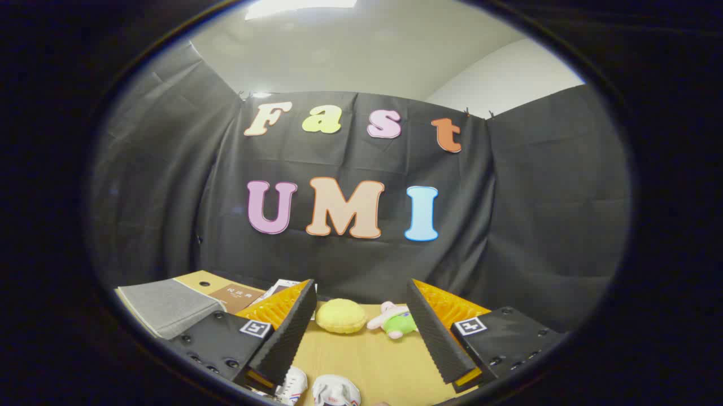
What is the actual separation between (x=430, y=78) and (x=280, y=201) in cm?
255.8

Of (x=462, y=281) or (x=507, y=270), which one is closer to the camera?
(x=507, y=270)

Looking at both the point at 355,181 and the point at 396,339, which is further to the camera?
the point at 355,181

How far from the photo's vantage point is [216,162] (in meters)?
0.87

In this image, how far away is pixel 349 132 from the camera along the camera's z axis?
0.96m

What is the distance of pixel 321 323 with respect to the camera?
0.46 meters

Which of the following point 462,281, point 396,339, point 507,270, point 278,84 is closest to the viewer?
point 396,339

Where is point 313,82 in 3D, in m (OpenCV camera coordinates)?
(-0.704, -2.007, 1.864)

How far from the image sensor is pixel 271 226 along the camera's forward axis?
889 millimetres

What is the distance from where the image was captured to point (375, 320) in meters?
0.50

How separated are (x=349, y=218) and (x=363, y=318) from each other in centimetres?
54.4

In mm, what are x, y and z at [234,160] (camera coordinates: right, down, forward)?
(-812, -355, 905)

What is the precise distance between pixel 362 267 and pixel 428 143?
858mm

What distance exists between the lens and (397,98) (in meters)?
1.00

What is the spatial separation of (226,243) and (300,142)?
800 millimetres

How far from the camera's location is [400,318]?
458 millimetres

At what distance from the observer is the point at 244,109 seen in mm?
952

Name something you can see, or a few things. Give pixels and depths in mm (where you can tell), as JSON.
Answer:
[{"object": "small plush toy", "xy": [395, 322], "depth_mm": 452}, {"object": "storage box", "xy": [186, 301]}, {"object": "yellow round plush bun", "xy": [340, 316], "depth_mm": 474}]
